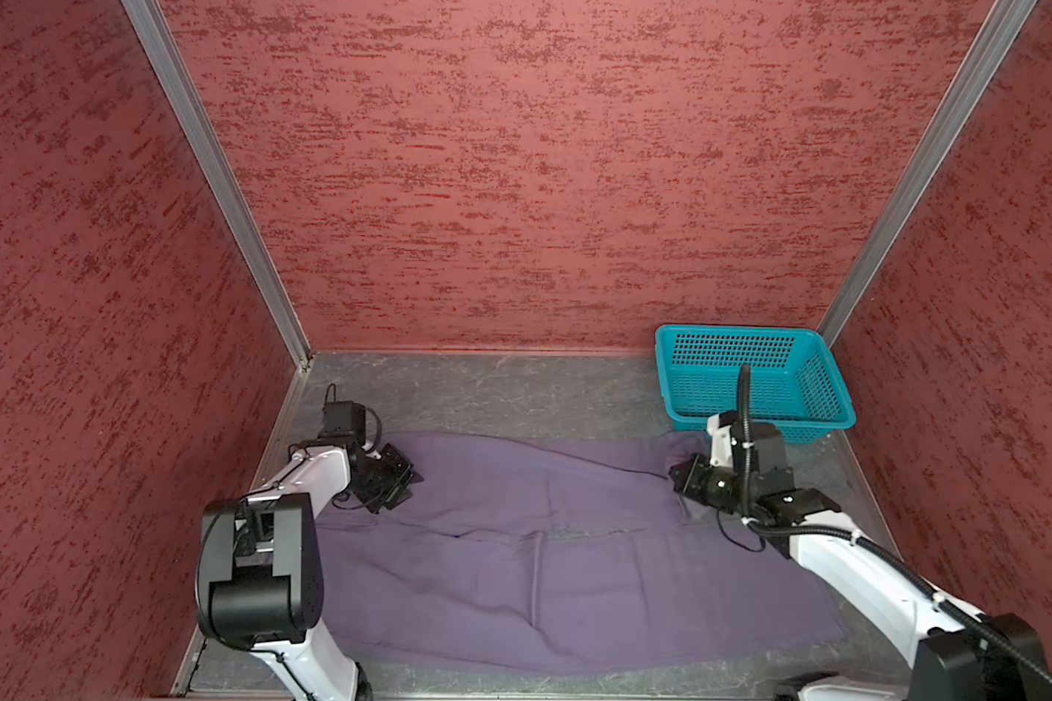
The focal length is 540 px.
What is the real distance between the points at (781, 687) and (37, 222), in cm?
104.6
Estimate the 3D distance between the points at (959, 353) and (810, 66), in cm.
50.4
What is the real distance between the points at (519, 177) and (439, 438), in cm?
51.7
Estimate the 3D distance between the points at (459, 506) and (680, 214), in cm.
67.5
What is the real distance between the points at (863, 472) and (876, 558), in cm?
66.8
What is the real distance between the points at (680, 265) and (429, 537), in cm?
71.5
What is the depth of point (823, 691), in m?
0.619
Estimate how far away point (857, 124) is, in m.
0.881
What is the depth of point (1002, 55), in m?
0.774
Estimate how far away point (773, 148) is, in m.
0.904
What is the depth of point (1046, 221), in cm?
71.1
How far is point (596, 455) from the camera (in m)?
1.067
